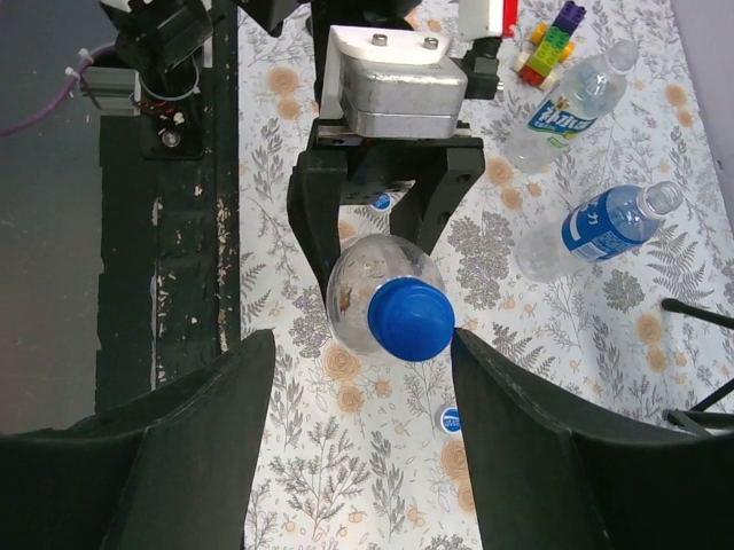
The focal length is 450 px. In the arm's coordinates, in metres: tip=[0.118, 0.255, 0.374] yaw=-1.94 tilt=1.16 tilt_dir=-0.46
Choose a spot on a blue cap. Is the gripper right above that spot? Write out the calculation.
Blue cap: at (411, 321)
Where the gripper would land: (298, 387)
Error right in the image: about 0.019 m
Error up in the image: about 0.007 m
Image right, in the arm's axes = (cos(yaw), sin(yaw)) = (cos(-1.94), sin(-1.94)) = (-0.361, -0.933)
Image up, in the arm's axes = (-sin(yaw), cos(yaw)) = (0.933, -0.361)
Move = error right * image right + error up * image up = 0.019 * (-0.361, -0.933) + 0.007 * (0.933, -0.361) = (0.000, -0.020) m
New position = tip + move = (0.118, 0.255) + (0.000, -0.020) = (0.118, 0.235) m
Length of the move = sqrt(0.000^2 + (-0.020)^2) = 0.02000 m
Lined up (within 0.02 m)? 0.02000 >= 0.02, so no
